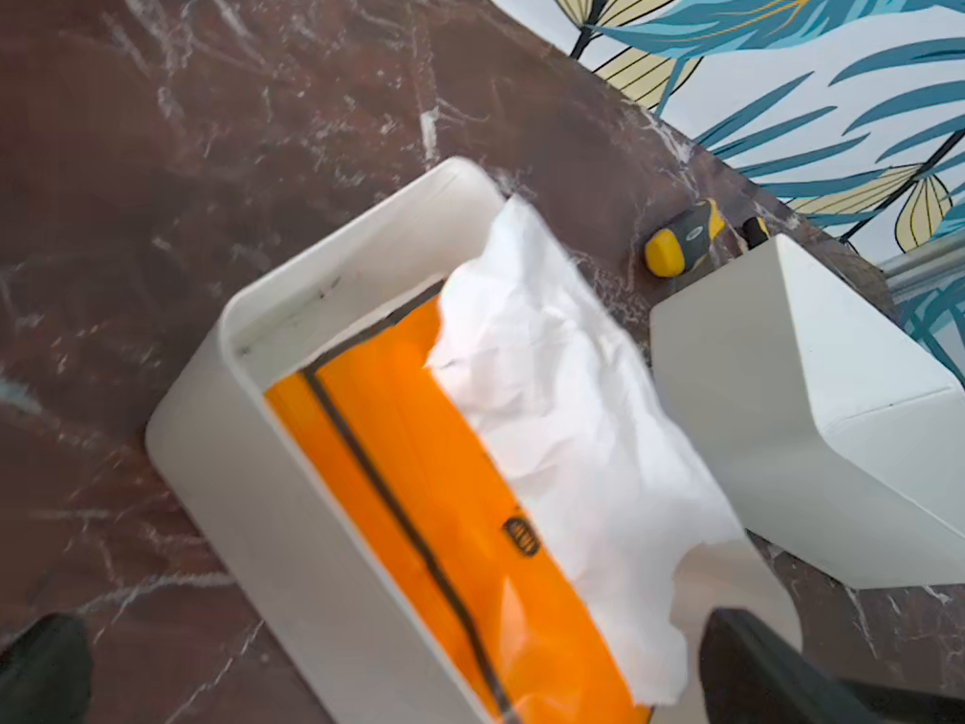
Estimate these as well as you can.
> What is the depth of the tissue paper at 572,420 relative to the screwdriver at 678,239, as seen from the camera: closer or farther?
closer
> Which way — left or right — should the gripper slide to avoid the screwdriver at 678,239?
left
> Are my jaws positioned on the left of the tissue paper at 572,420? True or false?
true
